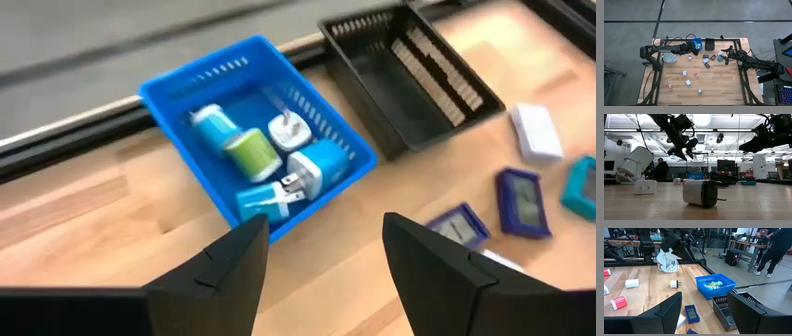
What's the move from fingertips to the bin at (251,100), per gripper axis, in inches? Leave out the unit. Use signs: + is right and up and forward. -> (-2.3, +0.8, +7.8)
